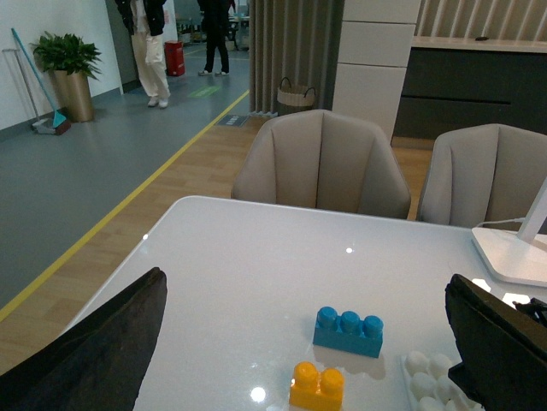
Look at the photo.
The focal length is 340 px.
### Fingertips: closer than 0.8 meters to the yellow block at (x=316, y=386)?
yes

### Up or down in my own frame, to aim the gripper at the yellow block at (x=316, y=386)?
down

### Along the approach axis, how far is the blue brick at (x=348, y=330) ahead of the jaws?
24.3 centimeters

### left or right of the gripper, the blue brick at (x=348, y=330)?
right

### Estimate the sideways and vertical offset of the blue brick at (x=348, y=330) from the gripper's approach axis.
9.4 centimeters right, 30.5 centimeters down

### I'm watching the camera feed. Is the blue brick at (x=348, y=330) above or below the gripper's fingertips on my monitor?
below

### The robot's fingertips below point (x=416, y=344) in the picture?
no

